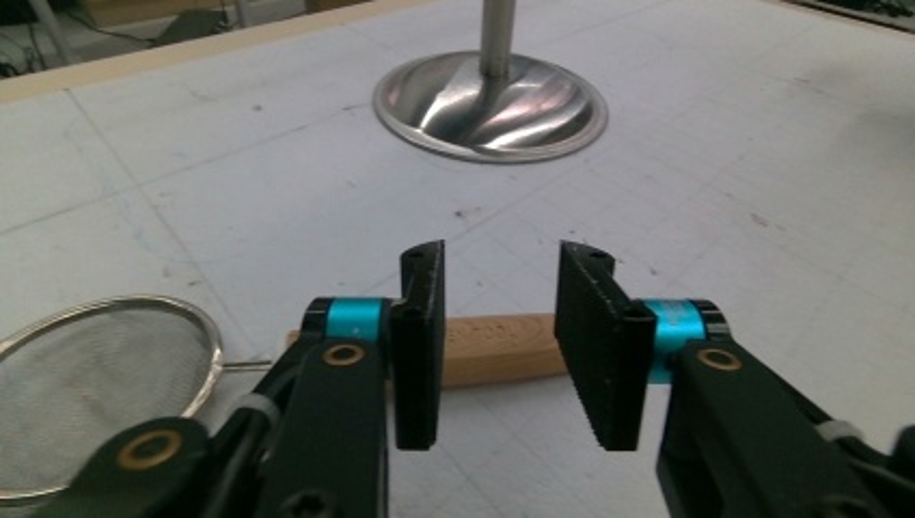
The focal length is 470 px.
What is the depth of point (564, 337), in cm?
10.9
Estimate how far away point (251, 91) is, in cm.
29.6
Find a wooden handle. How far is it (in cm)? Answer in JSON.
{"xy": [499, 348], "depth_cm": 14.8}
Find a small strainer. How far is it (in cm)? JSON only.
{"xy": [113, 365], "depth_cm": 15.4}
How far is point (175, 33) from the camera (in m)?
1.771
